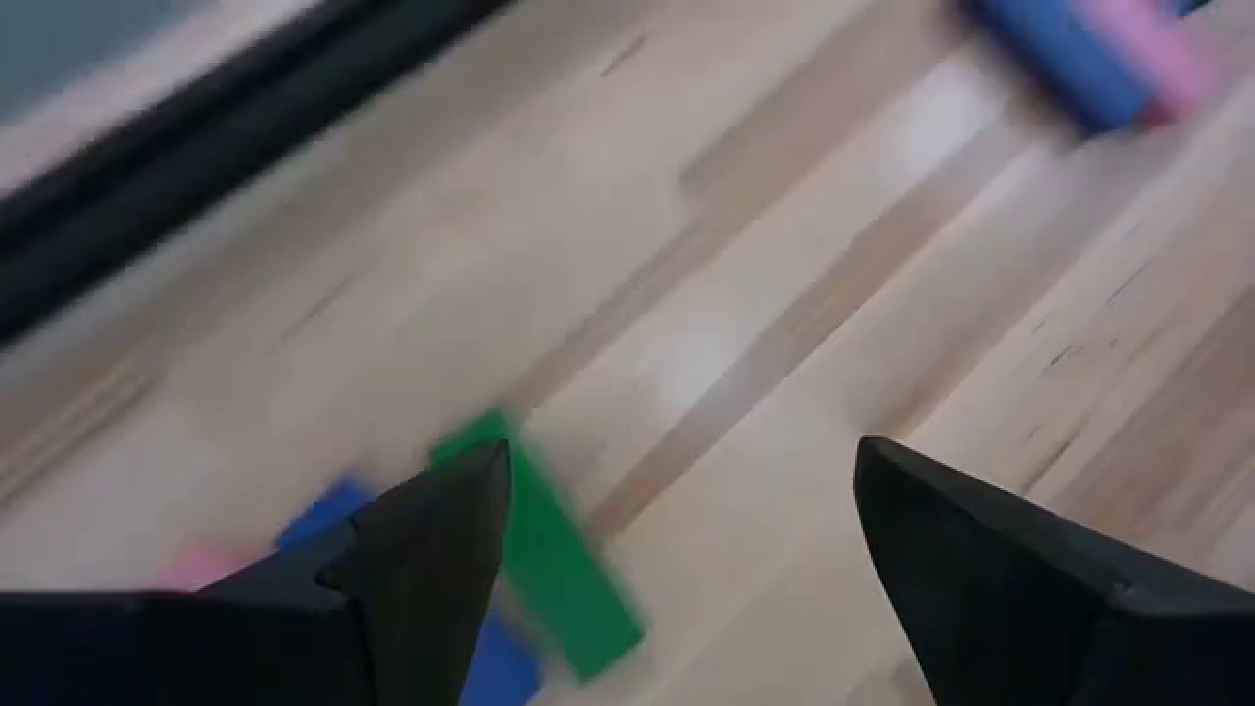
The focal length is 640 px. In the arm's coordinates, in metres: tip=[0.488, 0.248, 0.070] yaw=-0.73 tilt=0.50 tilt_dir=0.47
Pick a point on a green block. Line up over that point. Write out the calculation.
Green block: at (573, 599)
Spot straight below the gripper: (617, 454)
Error right in the image ~ -0.014 m
Error up in the image ~ -0.037 m
Image right, in the arm's axes = (cos(yaw), sin(yaw)) = (cos(-0.73), sin(-0.73)) = (0.745, -0.667)
Image up, in the arm's axes = (-sin(yaw), cos(yaw)) = (0.667, 0.745)
Move = error right * image right + error up * image up = -0.014 * (0.745, -0.667) + (-0.037) * (0.667, 0.745) = (-0.035, -0.018) m
New position = tip + move = (0.488, 0.248) + (-0.035, -0.018) = (0.453, 0.230) m
Length of the move = sqrt((-0.035)**2 + (-0.018)**2) = 0.039 m
Lined up before moving (within 0.02 m)? 0.039 >= 0.02, so no
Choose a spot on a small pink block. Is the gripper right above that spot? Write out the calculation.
Small pink block: at (1148, 32)
Spot straight below the gripper: (617, 454)
Error right in the image ~ 0.179 m
Error up in the image ~ 0.142 m
Image right, in the arm's axes = (cos(yaw), sin(yaw)) = (cos(-0.73), sin(-0.73)) = (0.745, -0.667)
Image up, in the arm's axes = (-sin(yaw), cos(yaw)) = (0.667, 0.745)
Move = error right * image right + error up * image up = 0.179 * (0.745, -0.667) + 0.142 * (0.667, 0.745) = (0.228, -0.014) m
New position = tip + move = (0.488, 0.248) + (0.228, -0.014) = (0.716, 0.234) m
Length of the move = sqrt(0.228**2 + (-0.014)**2) = 0.228 m
Lined up (within 0.02 m)? 0.228 >= 0.02, so no
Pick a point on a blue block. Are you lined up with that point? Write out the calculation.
Blue block: at (1101, 91)
Spot straight below the gripper: (617, 454)
Error right in the image ~ 0.164 m
Error up in the image ~ 0.121 m
Image right, in the arm's axes = (cos(yaw), sin(yaw)) = (cos(-0.73), sin(-0.73)) = (0.745, -0.667)
Image up, in the arm's axes = (-sin(yaw), cos(yaw)) = (0.667, 0.745)
Move = error right * image right + error up * image up = 0.164 * (0.745, -0.667) + 0.121 * (0.667, 0.745) = (0.203, -0.019) m
New position = tip + move = (0.488, 0.248) + (0.203, -0.019) = (0.691, 0.229) m
Length of the move = sqrt(0.203**2 + (-0.019)**2) = 0.204 m
Lined up (within 0.02 m)? 0.204 >= 0.02, so no
